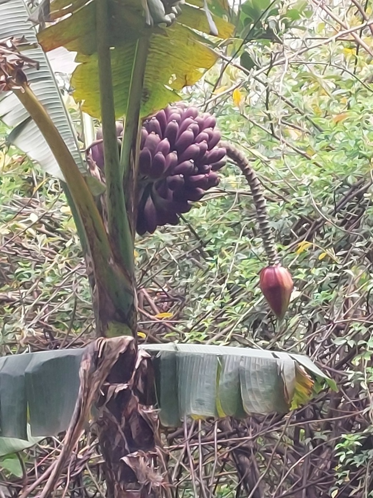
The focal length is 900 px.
will need to grip the banana flower bud at [276, 288], how wide is it
Report lengths in feet.
0.3 ft

What length does the banana flower bud at [276, 288] have? Report lengths in feet.
0.5 ft

distance camera the banana flower bud at [276, 288]
Report lengths in feet.
9.3 ft

